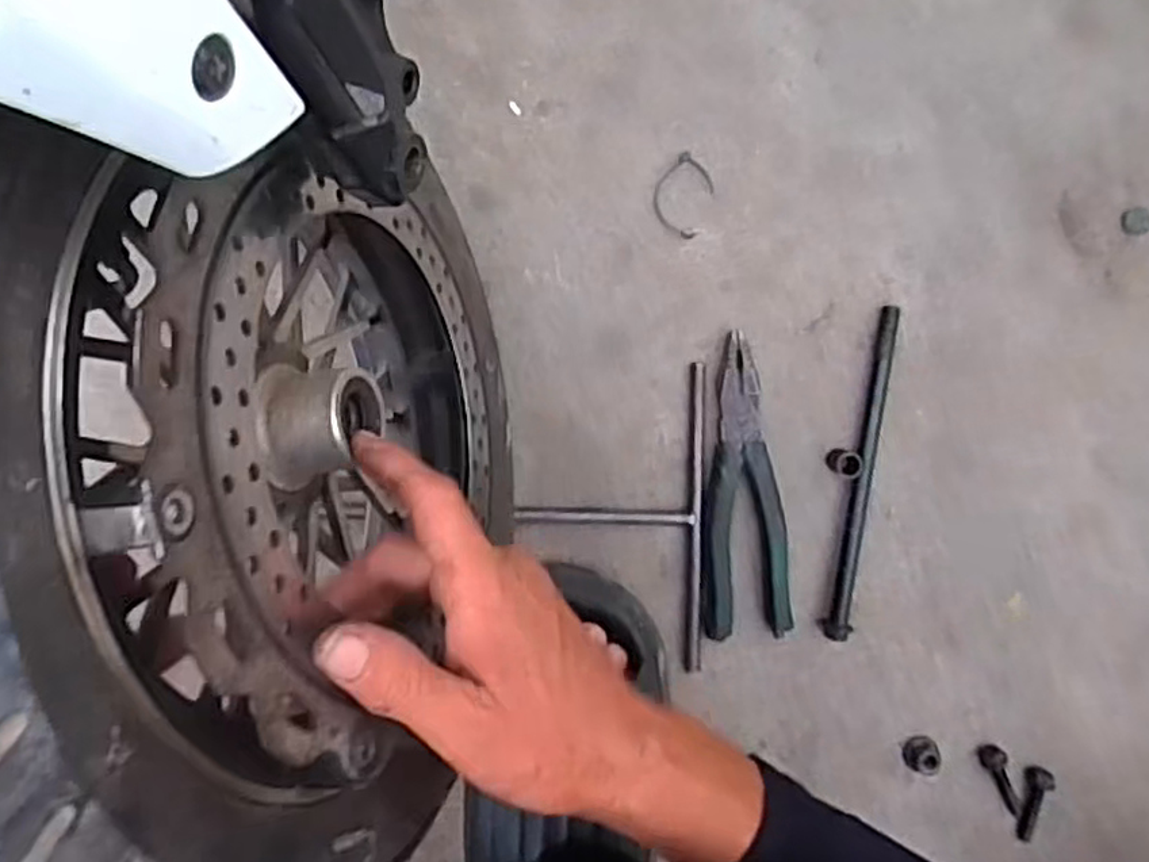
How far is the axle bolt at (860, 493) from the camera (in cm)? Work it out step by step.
Edge pixels: (882, 306), (829, 640)
Physical size across the view ≈ 21.6 cm
Size in pixels = √((882 − 829)² + (640 − 306)²) = 338 px
Focal length ≈ 880 px
Depth = focal length × physical size / size in pixels = 880 × 21.6 / 338 = 56.2 cm
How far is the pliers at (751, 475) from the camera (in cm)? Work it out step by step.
Edge pixels: (729, 331), (729, 636)
Physical size across the view ≈ 19.3 cm
Size in pixels = 636 − 331 = 305 px
Depth = focal length × physical size / size in pixels = 880 × 19.3 / 305 = 55.7 cm
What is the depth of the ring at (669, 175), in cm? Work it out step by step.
Edge pixels: (693, 154), (665, 229)
Physical size across the view ≈ 5.1 cm
Size in pixels = √((693 − 665)² + (229 − 154)²) = 80 px
Depth = focal length × physical size / size in pixels = 880 × 5.1 / 80 = 56.1 cm
